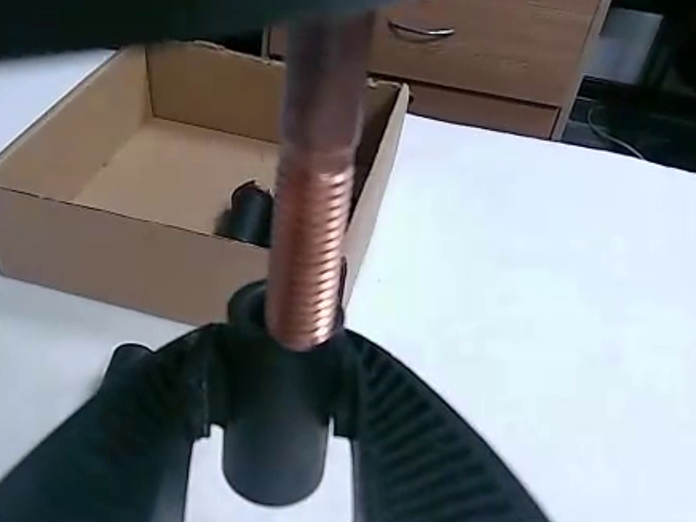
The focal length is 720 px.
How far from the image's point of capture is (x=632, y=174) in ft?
1.329

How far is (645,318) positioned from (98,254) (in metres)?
0.229

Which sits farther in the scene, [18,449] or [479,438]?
[18,449]

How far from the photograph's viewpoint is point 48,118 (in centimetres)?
29.9

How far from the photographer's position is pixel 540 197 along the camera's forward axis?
381 mm

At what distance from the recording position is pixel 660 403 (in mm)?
287

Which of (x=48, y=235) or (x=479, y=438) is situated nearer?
(x=479, y=438)

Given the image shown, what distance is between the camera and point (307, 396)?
0.402 feet

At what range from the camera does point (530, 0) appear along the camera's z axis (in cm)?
96.0

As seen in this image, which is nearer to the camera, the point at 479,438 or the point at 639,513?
the point at 479,438

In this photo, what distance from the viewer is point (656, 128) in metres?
1.578

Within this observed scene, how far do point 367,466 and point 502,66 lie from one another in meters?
0.991

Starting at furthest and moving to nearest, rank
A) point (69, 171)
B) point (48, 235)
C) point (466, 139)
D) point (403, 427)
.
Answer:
1. point (466, 139)
2. point (69, 171)
3. point (48, 235)
4. point (403, 427)

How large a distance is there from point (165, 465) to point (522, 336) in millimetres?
231

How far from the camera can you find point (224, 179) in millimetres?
361

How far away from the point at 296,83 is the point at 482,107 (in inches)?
39.82

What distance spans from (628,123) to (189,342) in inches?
64.57

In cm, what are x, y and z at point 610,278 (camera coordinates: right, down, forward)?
(11.7, 0.8, 33.9)

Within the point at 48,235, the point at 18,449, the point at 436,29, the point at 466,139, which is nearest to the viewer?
the point at 18,449

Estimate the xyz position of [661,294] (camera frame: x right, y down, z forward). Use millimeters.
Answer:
(137, 14, 335)

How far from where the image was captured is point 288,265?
10.8cm

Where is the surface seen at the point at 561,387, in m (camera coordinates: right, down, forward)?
(0.080, 0.048, 0.287)

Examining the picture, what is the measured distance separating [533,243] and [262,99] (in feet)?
0.508
